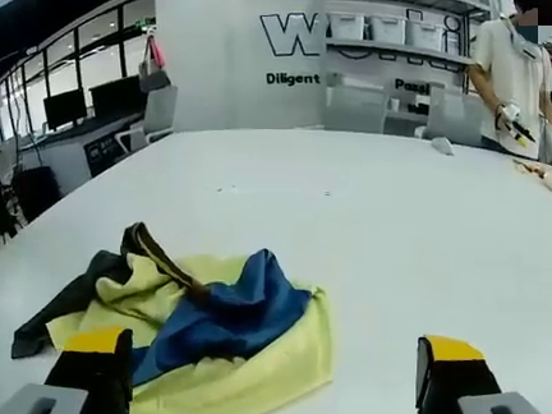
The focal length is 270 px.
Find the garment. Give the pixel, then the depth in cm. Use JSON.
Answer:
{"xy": [228, 316], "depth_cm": 25.3}

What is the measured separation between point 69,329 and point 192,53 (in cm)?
281.5

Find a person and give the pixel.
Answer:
(509,60)

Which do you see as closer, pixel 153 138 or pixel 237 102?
pixel 153 138

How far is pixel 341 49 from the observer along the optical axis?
2221 millimetres

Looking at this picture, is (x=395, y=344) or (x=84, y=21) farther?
(x=84, y=21)

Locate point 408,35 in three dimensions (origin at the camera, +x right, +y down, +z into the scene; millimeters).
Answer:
(1044, -1354, 1619)

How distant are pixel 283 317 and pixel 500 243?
41.0 centimetres

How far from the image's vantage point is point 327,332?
24.9cm

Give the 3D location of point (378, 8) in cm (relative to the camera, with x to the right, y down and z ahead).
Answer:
(100.9, -193.4, 195.7)

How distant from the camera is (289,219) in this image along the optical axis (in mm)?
454

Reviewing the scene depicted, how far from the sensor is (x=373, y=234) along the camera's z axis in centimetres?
40.6

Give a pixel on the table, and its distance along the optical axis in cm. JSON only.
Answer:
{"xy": [381, 214], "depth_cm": 46.1}

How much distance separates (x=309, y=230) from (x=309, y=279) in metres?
0.108

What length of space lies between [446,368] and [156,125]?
7.815 ft

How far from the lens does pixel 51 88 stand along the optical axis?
3.251 meters

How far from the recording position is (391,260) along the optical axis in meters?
0.349

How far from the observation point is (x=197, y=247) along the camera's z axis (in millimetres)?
391

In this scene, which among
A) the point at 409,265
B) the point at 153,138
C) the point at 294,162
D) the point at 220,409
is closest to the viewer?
the point at 220,409

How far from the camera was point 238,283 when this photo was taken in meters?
0.303
